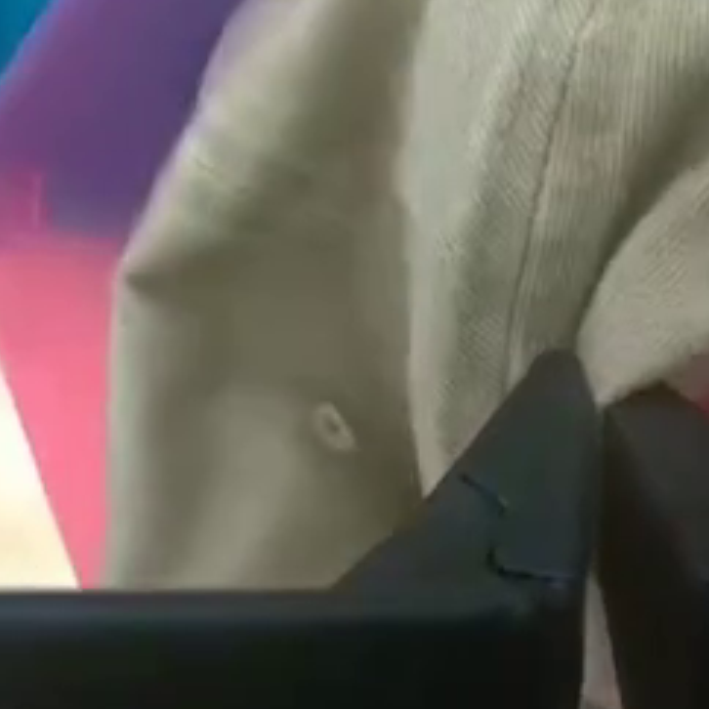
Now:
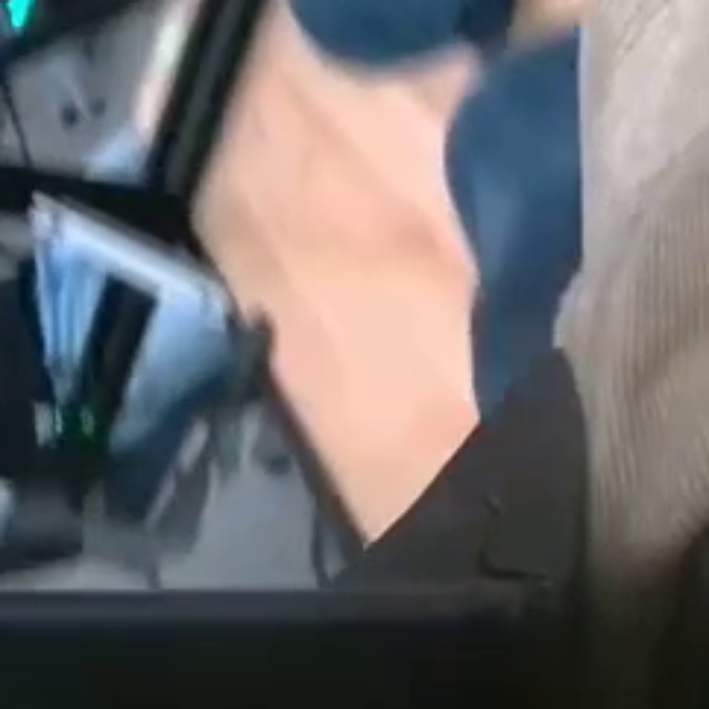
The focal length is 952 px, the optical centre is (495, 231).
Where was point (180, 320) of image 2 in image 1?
out of view
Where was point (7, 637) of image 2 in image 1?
on the gripper
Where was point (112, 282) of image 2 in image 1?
out of view
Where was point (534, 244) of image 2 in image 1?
out of view
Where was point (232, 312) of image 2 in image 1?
out of view
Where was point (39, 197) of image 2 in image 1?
out of view
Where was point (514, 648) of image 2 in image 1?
on the gripper
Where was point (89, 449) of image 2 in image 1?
out of view
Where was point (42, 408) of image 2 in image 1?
out of view
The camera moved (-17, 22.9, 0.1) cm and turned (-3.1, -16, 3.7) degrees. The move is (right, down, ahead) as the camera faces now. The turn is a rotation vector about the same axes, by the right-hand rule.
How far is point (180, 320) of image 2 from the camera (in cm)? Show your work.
Match in image 1: out of view, so can't triangulate
Depth by eye ≈ 69.2 cm
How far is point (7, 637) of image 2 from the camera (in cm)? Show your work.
Match in image 1: it moves with the camera, so can't triangulate
Depth by eye ≈ 3.4 cm
